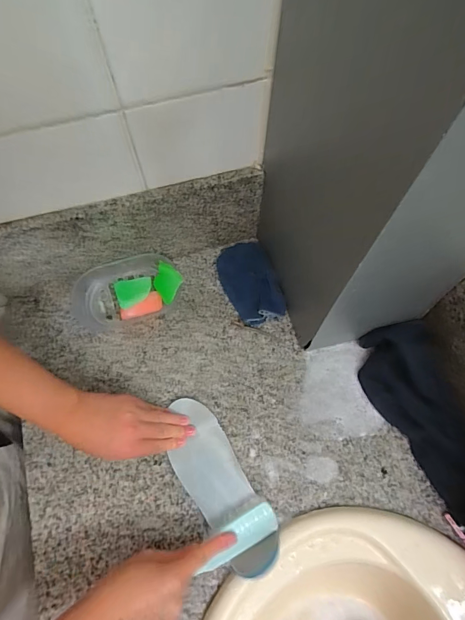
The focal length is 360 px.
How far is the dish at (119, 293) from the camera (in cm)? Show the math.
Edge pixels: (71, 311), (180, 273)
Actual span ≈ 17.6 cm
Span in pixels = √((180 − 71)² + (311 − 273)²) = 115 px
Depth = focal length × actual span / span in pixels = 360 × 17.6 / 115 = 55.1 cm
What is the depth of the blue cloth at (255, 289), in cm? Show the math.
Edge pixels: (230, 246), (263, 322)
Actual span ≈ 13.6 cm
Span in pixels = √((263 − 230)² + (322 − 246)²) = 83 px
Depth = focal length × actual span / span in pixels = 360 × 13.6 / 83 = 59.0 cm
